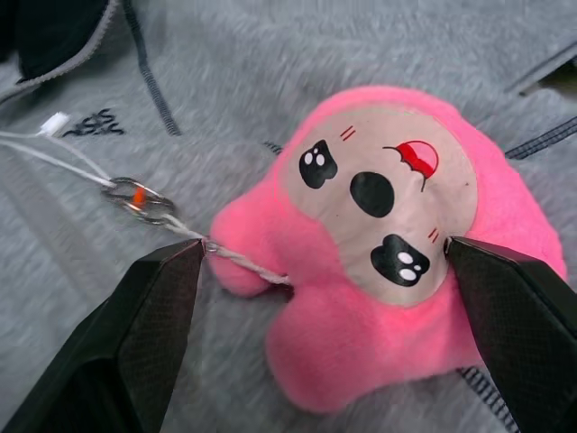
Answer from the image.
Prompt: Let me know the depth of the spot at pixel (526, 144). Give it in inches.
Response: 5.4

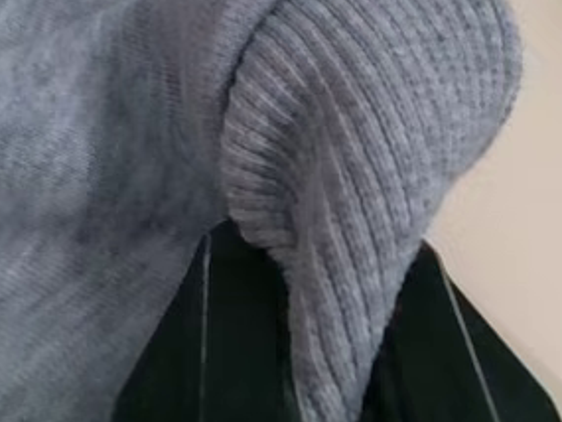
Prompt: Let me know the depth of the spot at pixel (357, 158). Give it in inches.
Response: 2.7

